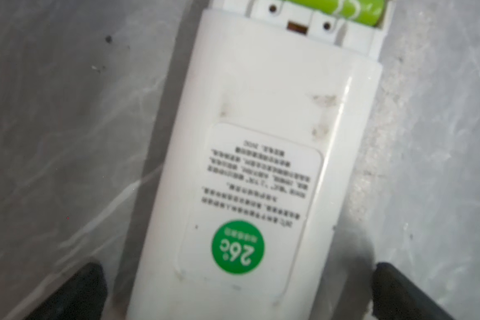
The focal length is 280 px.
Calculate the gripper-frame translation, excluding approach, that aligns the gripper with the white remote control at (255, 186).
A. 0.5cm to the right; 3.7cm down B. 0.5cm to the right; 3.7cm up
B
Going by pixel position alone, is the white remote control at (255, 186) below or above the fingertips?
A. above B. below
A
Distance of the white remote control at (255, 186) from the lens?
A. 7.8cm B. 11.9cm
A
